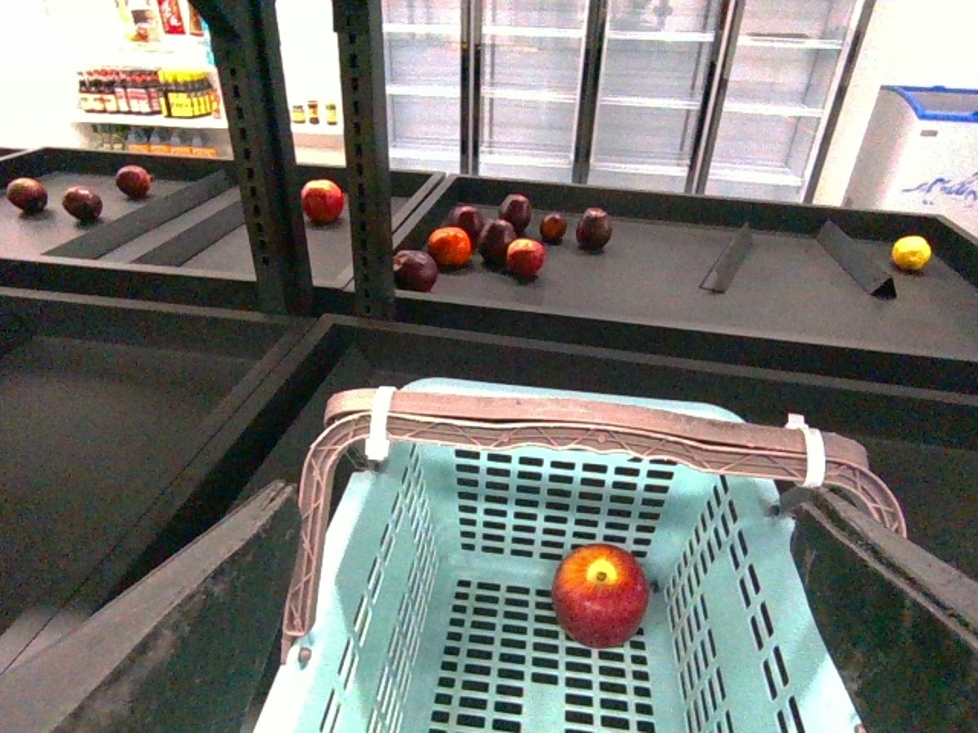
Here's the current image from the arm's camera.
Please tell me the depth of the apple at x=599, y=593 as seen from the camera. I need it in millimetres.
503
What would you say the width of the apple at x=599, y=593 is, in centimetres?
7.9
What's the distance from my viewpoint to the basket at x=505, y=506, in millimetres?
561
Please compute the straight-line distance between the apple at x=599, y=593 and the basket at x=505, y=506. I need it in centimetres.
11.3
